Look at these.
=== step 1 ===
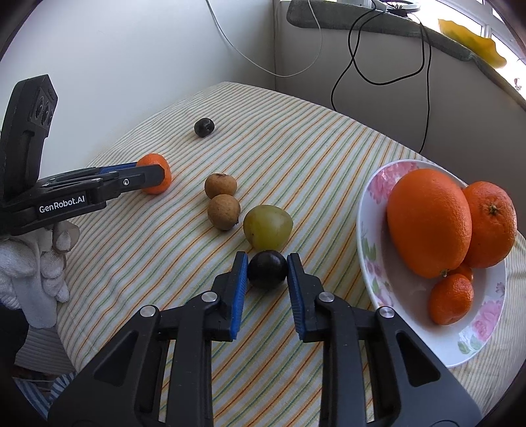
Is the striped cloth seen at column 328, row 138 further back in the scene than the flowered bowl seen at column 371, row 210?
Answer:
yes
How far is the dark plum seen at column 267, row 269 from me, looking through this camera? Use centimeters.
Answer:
The camera is 10.9 centimeters from the dark plum seen at column 267, row 269.
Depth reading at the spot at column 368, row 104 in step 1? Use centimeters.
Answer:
The depth is 37.5 centimeters.
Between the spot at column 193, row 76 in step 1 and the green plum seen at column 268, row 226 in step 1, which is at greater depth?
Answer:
The spot at column 193, row 76 in step 1, by depth.
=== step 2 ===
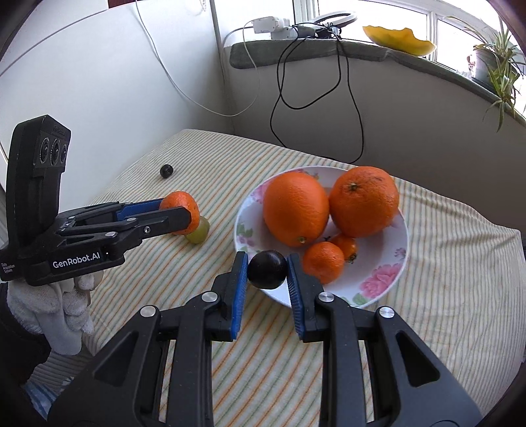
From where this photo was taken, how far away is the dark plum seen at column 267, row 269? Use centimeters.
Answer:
Looks like 10.7 centimeters.
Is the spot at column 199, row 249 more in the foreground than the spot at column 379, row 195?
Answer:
no
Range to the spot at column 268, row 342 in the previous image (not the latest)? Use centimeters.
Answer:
Estimated at 10.2 centimeters.
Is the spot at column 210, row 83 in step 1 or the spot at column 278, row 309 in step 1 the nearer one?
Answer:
The spot at column 278, row 309 in step 1 is closest.
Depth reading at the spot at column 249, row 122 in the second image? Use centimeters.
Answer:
About 59.6 centimeters from the camera.
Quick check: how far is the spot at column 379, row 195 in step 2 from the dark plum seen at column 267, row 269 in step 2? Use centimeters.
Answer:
Around 11.5 centimeters.
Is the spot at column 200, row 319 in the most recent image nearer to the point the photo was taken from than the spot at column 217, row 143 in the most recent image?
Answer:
yes
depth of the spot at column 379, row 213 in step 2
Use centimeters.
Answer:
It's about 15.3 centimeters away.
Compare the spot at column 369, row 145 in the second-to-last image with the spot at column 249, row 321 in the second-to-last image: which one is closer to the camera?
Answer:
The spot at column 249, row 321 in the second-to-last image.
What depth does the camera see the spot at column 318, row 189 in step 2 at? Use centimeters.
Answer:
That's 17.8 centimeters.
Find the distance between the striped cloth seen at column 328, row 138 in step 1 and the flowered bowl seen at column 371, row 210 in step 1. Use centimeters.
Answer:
They're about 11.9 centimeters apart.
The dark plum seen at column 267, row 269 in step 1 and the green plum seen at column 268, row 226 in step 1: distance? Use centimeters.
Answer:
Straight line: 2.8 centimeters.
